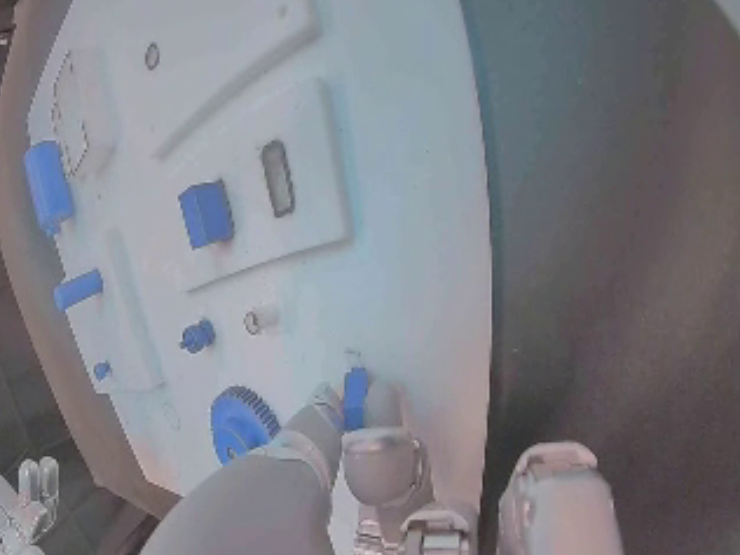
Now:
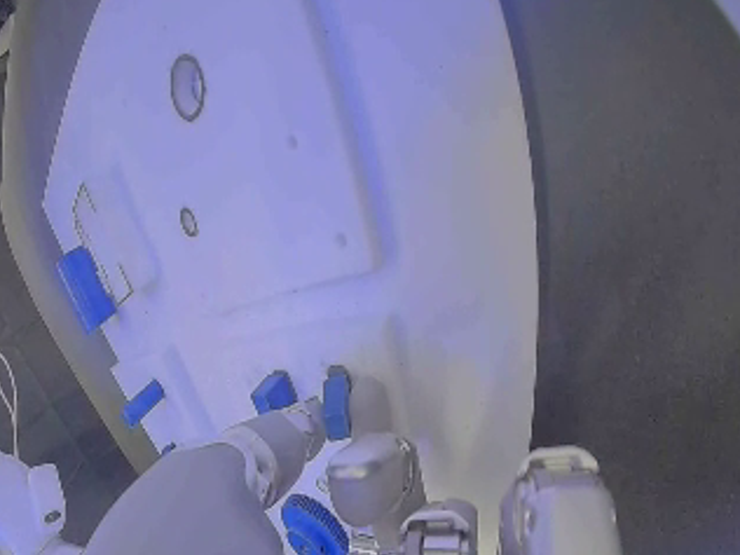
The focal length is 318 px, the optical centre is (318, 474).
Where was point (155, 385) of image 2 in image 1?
[95, 274]
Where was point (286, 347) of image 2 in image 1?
[224, 157]
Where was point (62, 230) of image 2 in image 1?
[38, 140]
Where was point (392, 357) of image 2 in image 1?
[329, 120]
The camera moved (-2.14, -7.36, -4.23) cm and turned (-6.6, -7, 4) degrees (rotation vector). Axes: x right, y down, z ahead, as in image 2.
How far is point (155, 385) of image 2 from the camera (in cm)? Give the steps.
Same point in image 1: (95, 274)
Lens distortion: too large to triangulate
Estimated depth ≈ 24.0 cm
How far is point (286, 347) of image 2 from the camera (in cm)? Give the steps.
Same point in image 1: (224, 157)
Lens distortion: too large to triangulate
Estimated depth ≈ 14.4 cm
